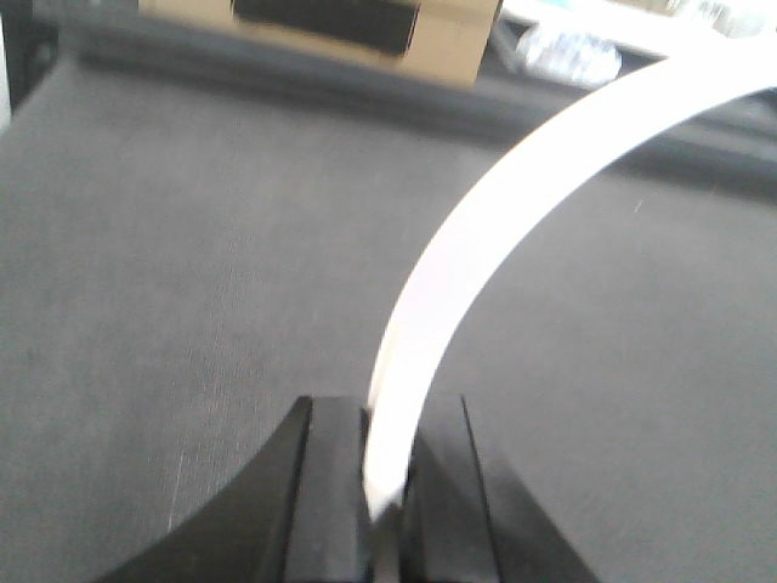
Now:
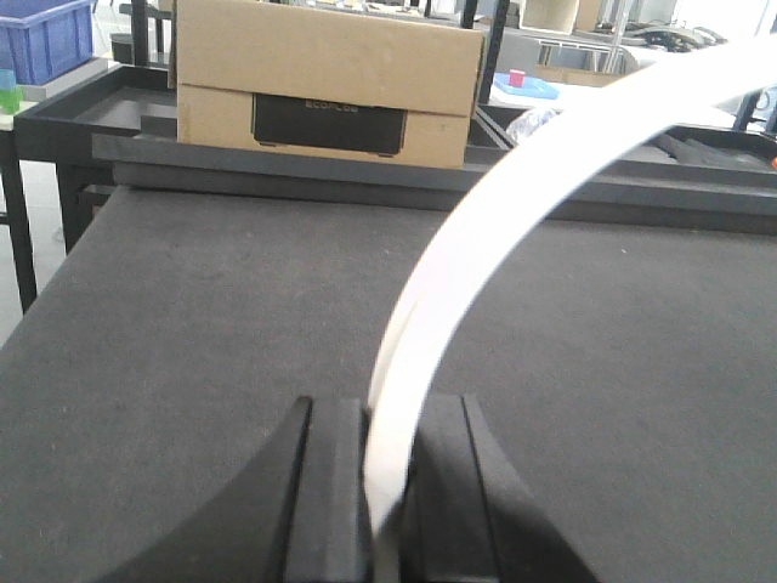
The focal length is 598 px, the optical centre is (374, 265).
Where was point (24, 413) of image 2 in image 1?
out of view
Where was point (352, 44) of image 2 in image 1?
out of view
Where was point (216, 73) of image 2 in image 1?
out of view
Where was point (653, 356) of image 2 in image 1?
[663, 340]
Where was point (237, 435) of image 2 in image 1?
[178, 406]
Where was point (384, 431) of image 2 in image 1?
moved
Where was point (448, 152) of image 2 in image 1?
[462, 59]
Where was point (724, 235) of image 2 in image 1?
[743, 198]
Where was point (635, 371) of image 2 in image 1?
[643, 357]
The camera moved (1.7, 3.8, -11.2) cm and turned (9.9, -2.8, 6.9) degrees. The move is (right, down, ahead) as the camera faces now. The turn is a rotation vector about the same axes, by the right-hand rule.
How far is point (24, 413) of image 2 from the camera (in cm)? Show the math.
Same point in image 1: out of view, so can't triangulate
Depth ≈ 50.5 cm
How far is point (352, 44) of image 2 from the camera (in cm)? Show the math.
Same point in image 1: out of view, so can't triangulate
Depth ≈ 88.7 cm
